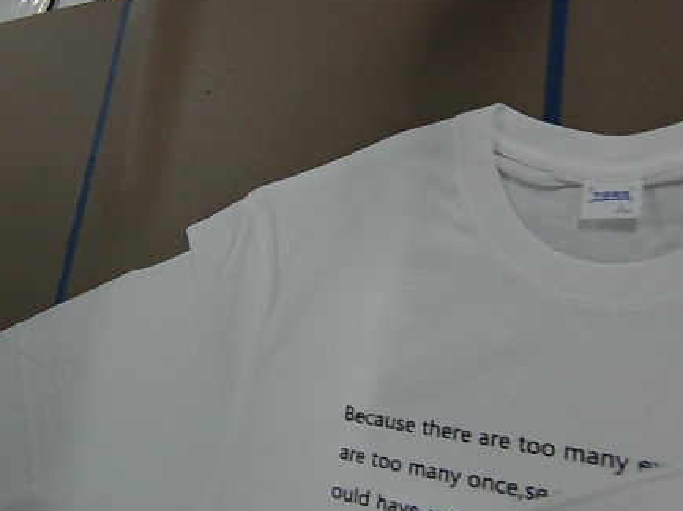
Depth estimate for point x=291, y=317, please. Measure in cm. Close to 48.7 cm.
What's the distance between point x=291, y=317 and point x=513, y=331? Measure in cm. Roughly 14.9 cm.
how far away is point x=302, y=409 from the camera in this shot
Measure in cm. Estimated at 46.5 cm.
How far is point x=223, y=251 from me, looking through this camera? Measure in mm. 531 mm, roughly.
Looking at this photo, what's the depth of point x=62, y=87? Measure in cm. Around 67.9 cm.
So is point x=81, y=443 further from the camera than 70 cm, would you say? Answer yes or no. no
